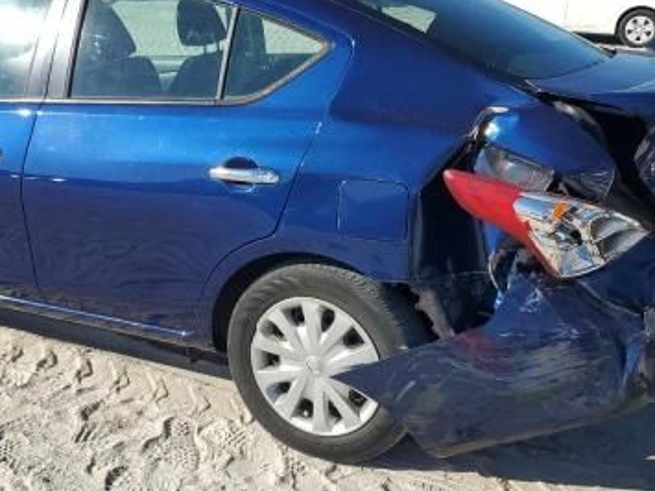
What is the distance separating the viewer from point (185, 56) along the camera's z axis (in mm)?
3802

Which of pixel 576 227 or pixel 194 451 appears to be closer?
pixel 576 227

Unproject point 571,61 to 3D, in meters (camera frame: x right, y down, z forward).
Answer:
(0.88, -0.67, 3.79)

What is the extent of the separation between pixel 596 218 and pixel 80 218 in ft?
6.10

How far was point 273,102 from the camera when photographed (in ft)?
11.5

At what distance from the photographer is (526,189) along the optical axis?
3.14 meters

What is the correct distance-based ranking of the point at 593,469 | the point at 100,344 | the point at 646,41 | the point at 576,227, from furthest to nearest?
1. the point at 646,41
2. the point at 100,344
3. the point at 593,469
4. the point at 576,227

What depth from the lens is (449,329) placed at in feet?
11.0

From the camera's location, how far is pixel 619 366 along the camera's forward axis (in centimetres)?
313

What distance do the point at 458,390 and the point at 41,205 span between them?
68.7 inches

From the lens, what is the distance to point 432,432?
329 centimetres

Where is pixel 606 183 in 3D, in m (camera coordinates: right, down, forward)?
(0.82, -0.19, 3.14)

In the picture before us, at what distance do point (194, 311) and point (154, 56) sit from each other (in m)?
0.99

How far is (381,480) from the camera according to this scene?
3.58 m

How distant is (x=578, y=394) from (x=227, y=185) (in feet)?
4.25

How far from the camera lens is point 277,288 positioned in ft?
11.5

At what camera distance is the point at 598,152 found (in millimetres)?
3172

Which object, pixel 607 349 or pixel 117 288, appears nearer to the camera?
pixel 607 349

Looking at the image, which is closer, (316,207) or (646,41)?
(316,207)

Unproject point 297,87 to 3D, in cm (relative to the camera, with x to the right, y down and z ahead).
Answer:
(-10, -54, 348)

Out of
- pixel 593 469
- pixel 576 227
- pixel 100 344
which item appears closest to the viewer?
pixel 576 227

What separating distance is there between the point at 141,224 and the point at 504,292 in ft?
4.34

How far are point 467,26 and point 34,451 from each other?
7.24 feet
